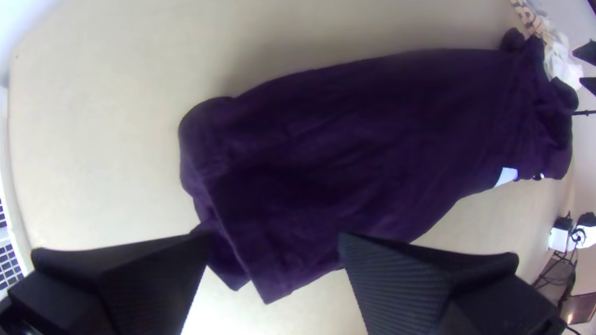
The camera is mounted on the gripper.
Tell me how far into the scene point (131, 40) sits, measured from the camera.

16.9 centimeters

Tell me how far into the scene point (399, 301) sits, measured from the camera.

6.4 centimeters

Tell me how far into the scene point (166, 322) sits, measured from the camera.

6.3 centimeters

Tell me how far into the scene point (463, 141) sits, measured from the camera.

18.3 centimeters

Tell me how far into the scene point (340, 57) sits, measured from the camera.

20.2 centimeters

